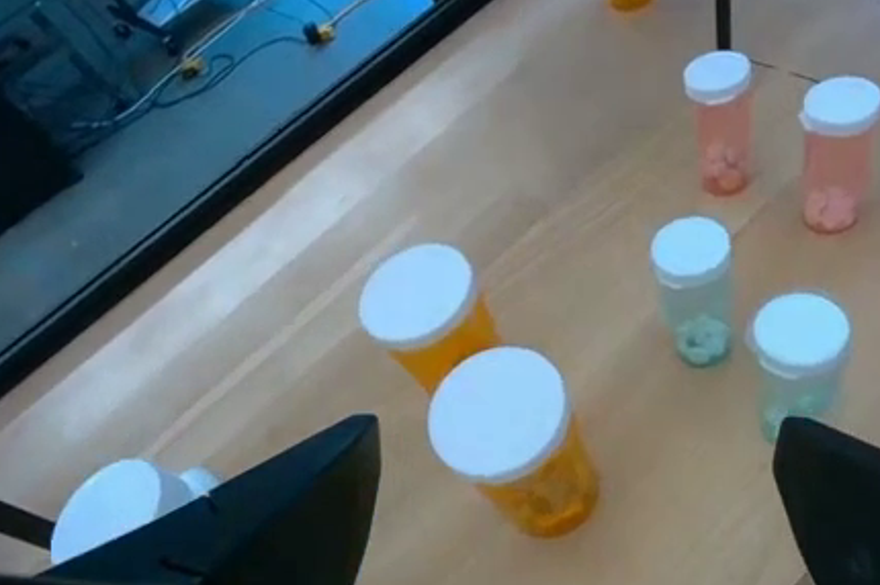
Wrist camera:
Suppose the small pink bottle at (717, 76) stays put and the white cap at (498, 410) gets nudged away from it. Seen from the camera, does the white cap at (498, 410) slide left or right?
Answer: left
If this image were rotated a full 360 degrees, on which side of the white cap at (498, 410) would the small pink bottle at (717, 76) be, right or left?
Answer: right
